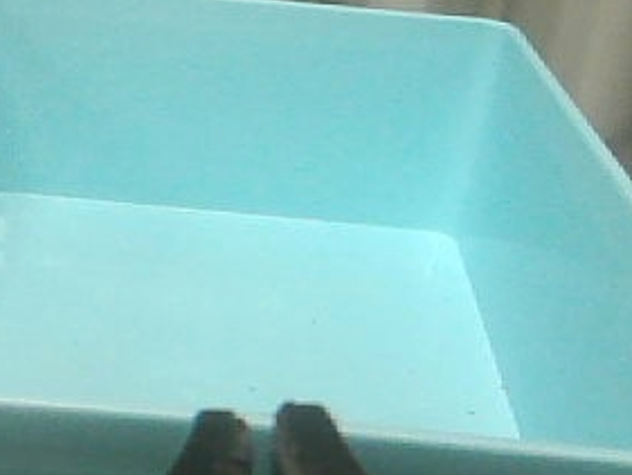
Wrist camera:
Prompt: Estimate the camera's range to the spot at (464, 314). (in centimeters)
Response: ~44.8 centimetres

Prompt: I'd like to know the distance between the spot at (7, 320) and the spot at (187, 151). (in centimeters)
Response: ~12.9 centimetres

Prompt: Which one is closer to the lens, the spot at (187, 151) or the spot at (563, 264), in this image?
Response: The spot at (563, 264)

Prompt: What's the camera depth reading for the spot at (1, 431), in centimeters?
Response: ~19.1 centimetres

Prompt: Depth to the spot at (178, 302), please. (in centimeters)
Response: ~42.8 centimetres

